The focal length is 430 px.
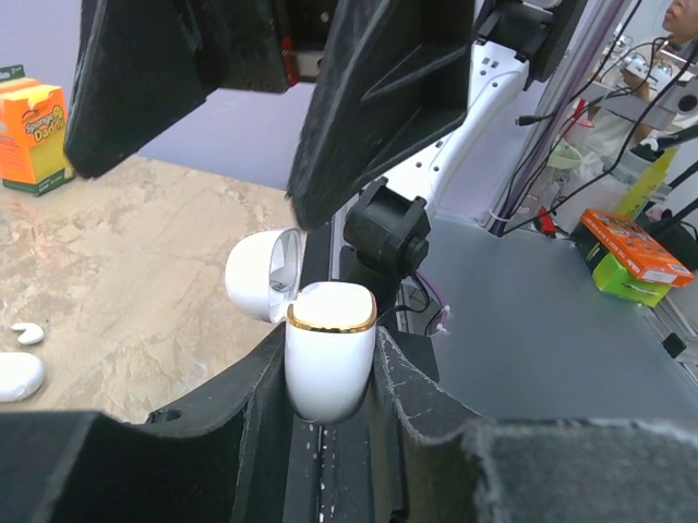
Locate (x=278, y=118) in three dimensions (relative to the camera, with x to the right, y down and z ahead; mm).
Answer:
(-123, -234, 675)

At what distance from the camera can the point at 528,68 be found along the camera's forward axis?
0.444 m

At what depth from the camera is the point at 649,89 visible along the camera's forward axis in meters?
0.637

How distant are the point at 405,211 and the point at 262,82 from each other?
10.38 inches

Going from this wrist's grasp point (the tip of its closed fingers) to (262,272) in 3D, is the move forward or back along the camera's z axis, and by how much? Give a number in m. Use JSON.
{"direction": "back", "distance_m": 0.043}

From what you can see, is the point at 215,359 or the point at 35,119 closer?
the point at 215,359

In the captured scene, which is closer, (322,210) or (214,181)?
(322,210)

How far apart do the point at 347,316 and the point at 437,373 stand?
0.389m

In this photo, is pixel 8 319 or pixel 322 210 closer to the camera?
pixel 322 210

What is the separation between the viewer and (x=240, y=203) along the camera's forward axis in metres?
0.640

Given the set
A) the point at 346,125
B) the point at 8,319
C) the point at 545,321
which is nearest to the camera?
the point at 346,125

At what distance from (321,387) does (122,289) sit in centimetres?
41.8

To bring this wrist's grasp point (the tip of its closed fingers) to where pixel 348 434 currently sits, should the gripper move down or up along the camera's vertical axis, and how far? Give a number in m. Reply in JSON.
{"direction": "down", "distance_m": 0.128}

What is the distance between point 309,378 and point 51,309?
16.13 inches

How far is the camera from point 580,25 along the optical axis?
596mm

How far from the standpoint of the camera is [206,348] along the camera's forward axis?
1.369ft

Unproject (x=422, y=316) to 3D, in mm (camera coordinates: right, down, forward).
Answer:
(83, 64, 530)

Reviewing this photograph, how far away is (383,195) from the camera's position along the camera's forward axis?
0.441m

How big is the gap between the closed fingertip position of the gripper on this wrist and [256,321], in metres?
0.331

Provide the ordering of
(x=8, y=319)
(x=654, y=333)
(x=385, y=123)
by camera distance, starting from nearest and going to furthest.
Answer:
(x=385, y=123)
(x=8, y=319)
(x=654, y=333)

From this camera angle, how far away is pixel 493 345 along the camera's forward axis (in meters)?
0.525

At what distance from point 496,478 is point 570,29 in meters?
0.532

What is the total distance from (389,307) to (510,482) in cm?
48.1

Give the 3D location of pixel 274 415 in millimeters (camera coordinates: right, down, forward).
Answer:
(-18, 33, 94)

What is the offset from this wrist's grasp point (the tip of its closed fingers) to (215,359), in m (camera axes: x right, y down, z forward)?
(-0.128, 0.067, 0.262)

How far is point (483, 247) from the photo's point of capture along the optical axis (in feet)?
2.358

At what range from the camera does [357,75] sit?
0.105m
